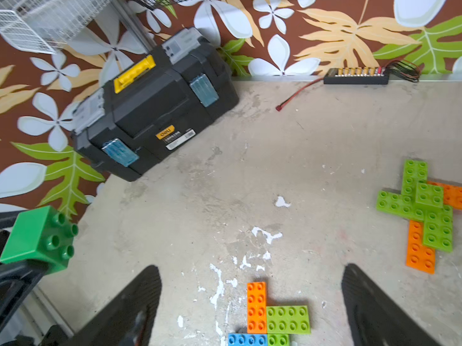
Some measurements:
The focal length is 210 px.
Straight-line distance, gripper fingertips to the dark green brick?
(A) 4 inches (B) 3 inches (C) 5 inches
(C) 5 inches
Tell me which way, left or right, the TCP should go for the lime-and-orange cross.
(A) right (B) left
(A) right
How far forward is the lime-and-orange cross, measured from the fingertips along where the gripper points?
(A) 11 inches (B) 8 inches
(B) 8 inches
